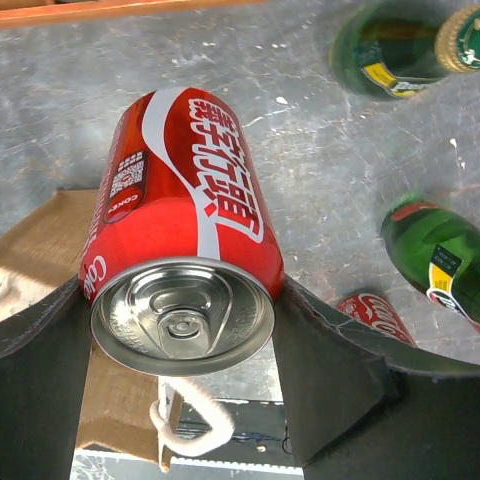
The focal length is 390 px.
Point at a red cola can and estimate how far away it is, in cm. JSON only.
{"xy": [182, 267], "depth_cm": 10.4}
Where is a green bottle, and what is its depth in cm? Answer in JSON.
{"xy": [440, 252], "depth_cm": 29.3}
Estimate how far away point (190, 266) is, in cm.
10.3
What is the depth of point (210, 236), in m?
0.10
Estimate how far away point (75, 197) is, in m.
0.39
